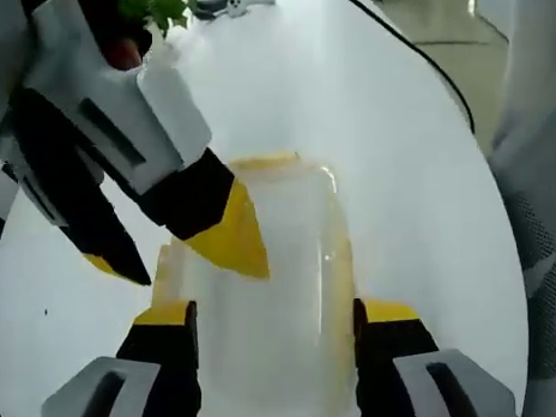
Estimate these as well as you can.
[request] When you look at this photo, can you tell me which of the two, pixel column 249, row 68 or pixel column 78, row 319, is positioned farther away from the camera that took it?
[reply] pixel column 249, row 68
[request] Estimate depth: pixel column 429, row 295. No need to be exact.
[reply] 6 inches
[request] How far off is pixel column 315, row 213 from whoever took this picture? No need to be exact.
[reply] 9 inches
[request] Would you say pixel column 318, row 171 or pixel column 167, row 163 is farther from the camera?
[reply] pixel column 318, row 171
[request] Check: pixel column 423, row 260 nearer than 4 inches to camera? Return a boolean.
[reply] false
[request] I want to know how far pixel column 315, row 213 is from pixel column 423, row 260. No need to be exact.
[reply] 4 inches
